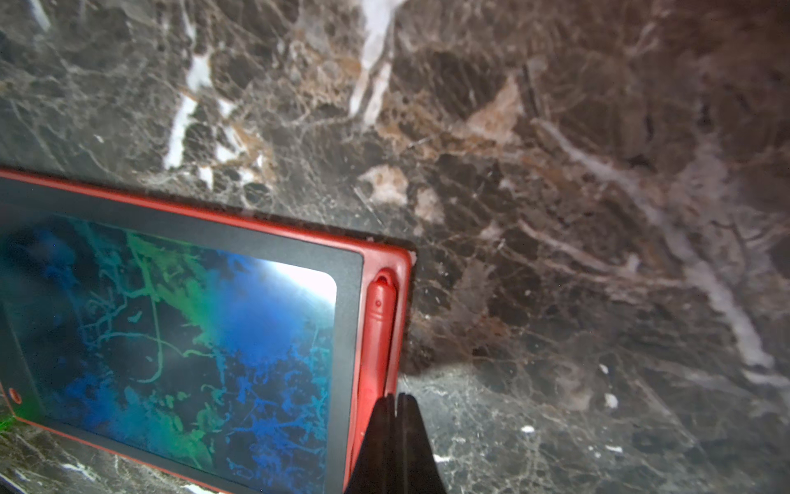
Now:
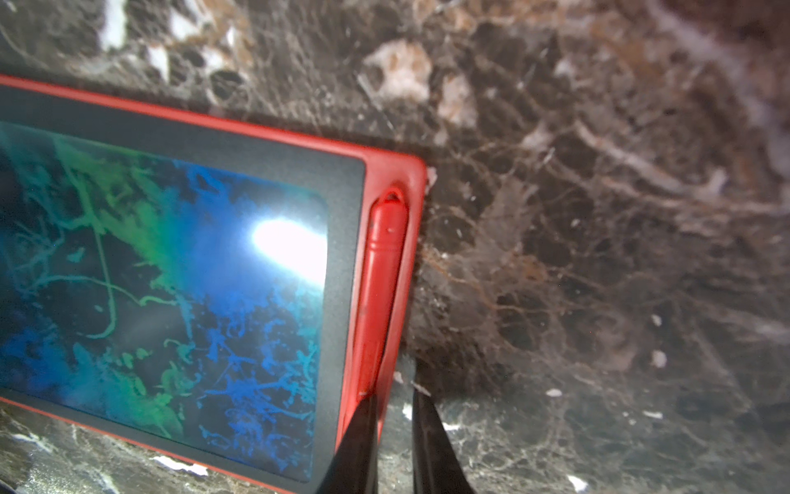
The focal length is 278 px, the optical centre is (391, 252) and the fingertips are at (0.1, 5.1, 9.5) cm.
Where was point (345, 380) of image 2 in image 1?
[351, 421]
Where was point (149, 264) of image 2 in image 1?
[193, 325]
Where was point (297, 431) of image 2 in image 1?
[311, 464]
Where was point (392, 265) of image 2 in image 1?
[387, 330]
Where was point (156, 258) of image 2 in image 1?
[199, 320]
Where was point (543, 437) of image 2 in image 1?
[523, 468]
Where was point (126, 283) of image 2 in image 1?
[173, 339]
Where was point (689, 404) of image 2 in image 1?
[643, 439]
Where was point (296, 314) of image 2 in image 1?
[310, 366]
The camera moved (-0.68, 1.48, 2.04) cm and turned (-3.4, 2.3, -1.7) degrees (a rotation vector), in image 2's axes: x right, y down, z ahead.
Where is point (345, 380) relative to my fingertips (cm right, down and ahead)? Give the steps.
In image 1: (351, 421)
Lens distortion: small, but non-square pixels can throw off triangulation
Depth ≈ 9.5 cm
Right of the camera ≈ -1.6 cm
Down from the camera ≈ 4.1 cm
Offset = (right, down, depth) − fingertips = (-1.6, 4.1, 9.5) − (0.1, 5.1, 9.5) = (-1.7, -1.0, 0.0) cm
Between the fingers? yes
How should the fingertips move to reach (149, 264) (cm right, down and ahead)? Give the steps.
In image 1: (193, 325)
Lens distortion: small, but non-square pixels can throw off triangulation
Depth ≈ 9.3 cm
Right of the camera = (x − centre x) × depth ÷ focal length = (149 − 391) × 9.3 ÷ 278 = -8.1 cm
Down from the camera = (y − centre y) × depth ÷ focal length = (264 − 252) × 9.3 ÷ 278 = 0.4 cm
Offset = (right, down, depth) − fingertips = (-8.1, 0.4, 9.3) − (0.1, 5.1, 9.5) = (-8.2, -4.7, -0.2) cm
Between the fingers? no
